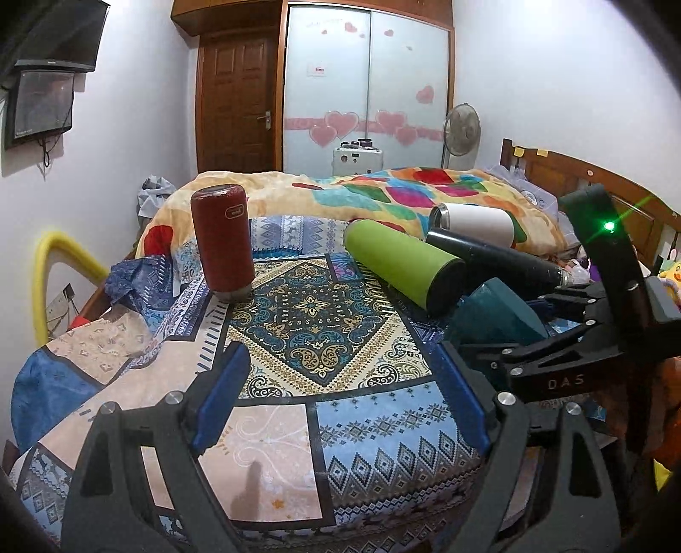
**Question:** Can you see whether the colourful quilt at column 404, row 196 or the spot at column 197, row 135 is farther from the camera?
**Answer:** The spot at column 197, row 135

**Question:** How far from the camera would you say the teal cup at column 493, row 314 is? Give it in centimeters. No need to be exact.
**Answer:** 16 cm

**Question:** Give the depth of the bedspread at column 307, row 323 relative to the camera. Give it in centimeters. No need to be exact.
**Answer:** 25 cm

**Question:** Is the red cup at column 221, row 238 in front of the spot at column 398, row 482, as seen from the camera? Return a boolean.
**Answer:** False

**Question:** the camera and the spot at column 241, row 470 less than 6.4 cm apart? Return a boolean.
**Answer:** False

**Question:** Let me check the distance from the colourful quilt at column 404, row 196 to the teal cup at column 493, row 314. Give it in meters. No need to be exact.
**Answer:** 0.75 m

